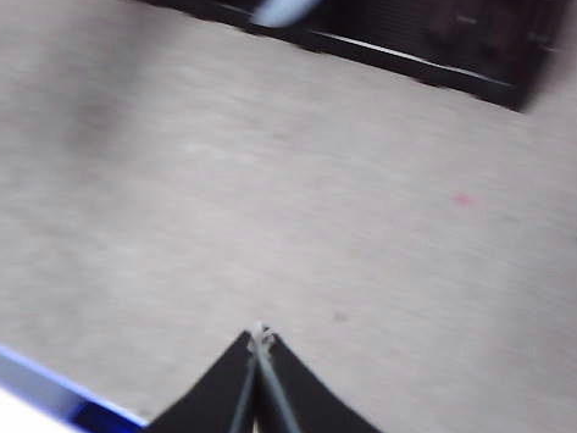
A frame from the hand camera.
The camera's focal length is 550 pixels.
camera distance the spot at pixel [86, 139] minus the spot at pixel [472, 362] = 99 mm.
dist the spot at pixel [409, 399] to the spot at pixel [242, 184] = 213 mm.
foreground pick, the spot at pixel [409, 399] vs the spot at pixel [326, 176] = The spot at pixel [409, 399].
the spot at pixel [242, 184] depth (from camera) = 463 mm.
